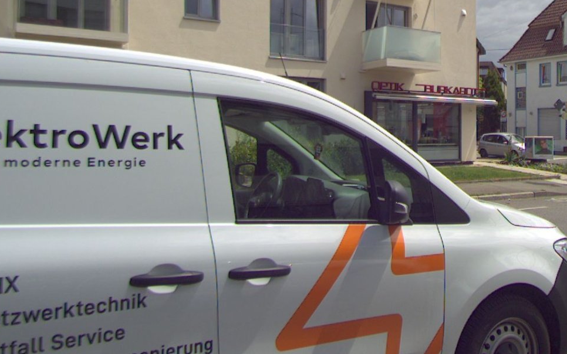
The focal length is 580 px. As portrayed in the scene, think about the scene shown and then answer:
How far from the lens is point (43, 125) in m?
2.17

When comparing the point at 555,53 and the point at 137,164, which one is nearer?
the point at 137,164

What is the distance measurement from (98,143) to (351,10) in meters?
18.2

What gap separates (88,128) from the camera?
7.39 feet

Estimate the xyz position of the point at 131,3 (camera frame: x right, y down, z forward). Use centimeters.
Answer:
(-403, -456, 1634)

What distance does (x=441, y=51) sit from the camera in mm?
21203

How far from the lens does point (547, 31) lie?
4419cm

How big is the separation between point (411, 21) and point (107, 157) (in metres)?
19.8

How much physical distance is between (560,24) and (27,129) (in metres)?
46.1

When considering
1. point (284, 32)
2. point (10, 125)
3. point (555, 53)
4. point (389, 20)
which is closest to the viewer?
point (10, 125)

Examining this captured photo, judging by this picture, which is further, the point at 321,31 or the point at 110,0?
the point at 321,31

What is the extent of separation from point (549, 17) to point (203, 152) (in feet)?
155

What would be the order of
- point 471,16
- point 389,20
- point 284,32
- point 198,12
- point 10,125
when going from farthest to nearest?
point 471,16, point 389,20, point 284,32, point 198,12, point 10,125

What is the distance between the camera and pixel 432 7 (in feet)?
68.4

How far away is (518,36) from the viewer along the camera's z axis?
147 ft

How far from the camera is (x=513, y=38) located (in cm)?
4516

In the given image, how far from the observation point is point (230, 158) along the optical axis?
2.36 meters

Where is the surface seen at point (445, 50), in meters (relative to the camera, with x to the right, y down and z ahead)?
(6.21, -4.68, 21.32)

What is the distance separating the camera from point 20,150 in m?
2.15

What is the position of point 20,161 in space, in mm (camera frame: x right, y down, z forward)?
(-865, -59, 2151)

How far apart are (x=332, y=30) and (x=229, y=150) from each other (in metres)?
17.4

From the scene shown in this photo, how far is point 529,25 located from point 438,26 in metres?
28.2

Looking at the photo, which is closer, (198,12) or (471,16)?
(198,12)
